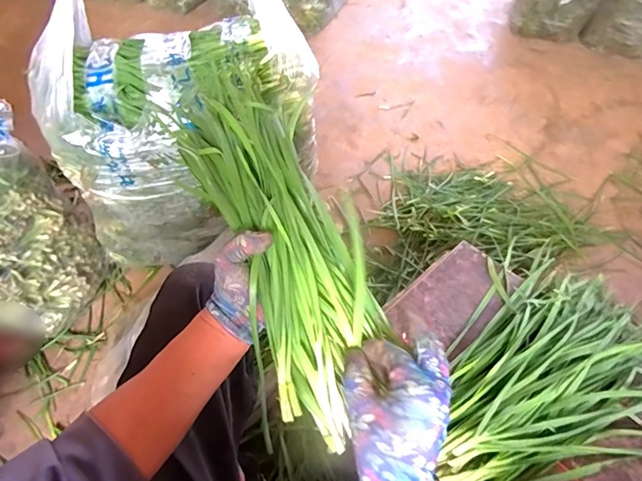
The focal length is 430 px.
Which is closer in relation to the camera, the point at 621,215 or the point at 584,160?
the point at 621,215

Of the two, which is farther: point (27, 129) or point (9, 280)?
point (27, 129)

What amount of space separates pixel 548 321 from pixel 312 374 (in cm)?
47.3

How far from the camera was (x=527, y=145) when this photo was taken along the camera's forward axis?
1.367 m

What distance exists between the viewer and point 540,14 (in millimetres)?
1650

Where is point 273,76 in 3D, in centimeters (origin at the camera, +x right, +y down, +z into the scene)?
(-8.7, -29.4, 76.8)

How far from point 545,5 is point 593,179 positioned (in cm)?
75.6

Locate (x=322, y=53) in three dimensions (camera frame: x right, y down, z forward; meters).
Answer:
(0.000, -0.723, 1.673)

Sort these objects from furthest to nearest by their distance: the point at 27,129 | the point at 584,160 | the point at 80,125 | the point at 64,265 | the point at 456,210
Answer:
the point at 27,129 → the point at 584,160 → the point at 456,210 → the point at 64,265 → the point at 80,125

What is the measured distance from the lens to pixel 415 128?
1.437 metres

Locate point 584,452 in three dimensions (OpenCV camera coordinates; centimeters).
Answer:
(35.3, 28.7, 61.2)

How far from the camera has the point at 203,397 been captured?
44.5 cm

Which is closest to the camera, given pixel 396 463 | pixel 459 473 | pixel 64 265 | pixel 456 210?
pixel 396 463

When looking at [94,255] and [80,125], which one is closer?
[80,125]

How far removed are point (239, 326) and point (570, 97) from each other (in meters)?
1.507

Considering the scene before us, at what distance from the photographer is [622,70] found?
159.6 cm

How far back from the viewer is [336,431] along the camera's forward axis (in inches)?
16.23

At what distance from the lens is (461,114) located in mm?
1480

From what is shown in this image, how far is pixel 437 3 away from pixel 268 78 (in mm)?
1501

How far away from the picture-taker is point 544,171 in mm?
1312

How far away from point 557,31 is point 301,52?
1327 mm

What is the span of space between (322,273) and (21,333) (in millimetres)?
813

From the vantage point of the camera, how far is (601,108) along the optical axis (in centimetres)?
146.9
